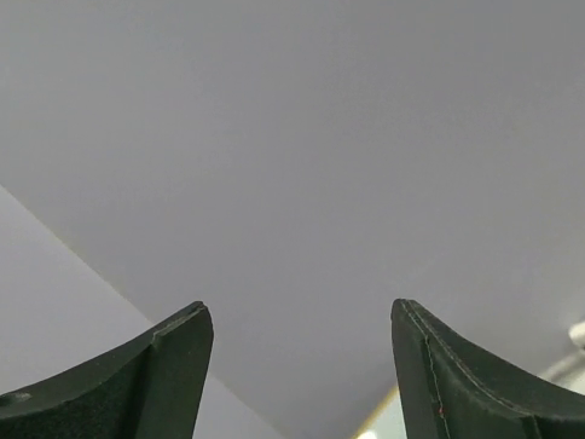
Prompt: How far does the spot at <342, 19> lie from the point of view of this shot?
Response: Around 55 centimeters

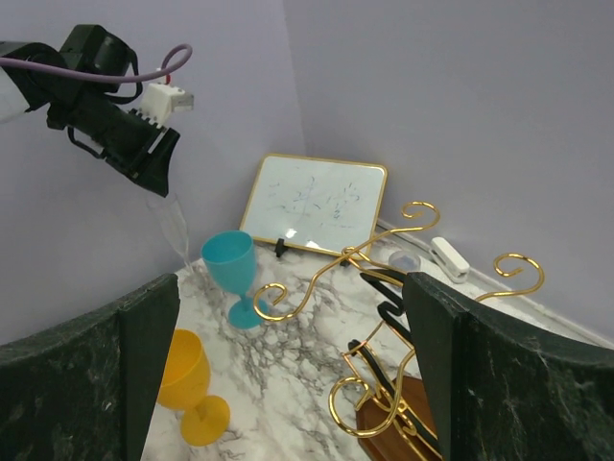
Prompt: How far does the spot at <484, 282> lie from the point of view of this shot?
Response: Around 71 centimeters

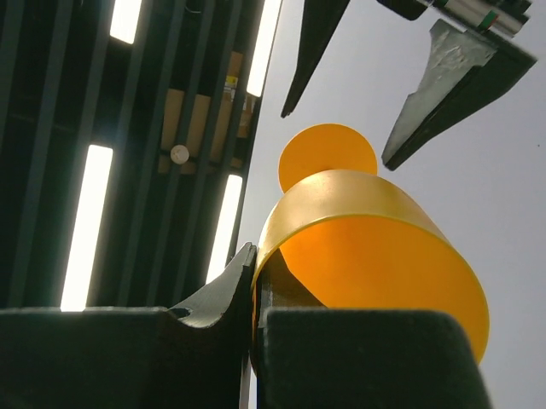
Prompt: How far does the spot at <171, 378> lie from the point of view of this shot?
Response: Around 4 centimeters

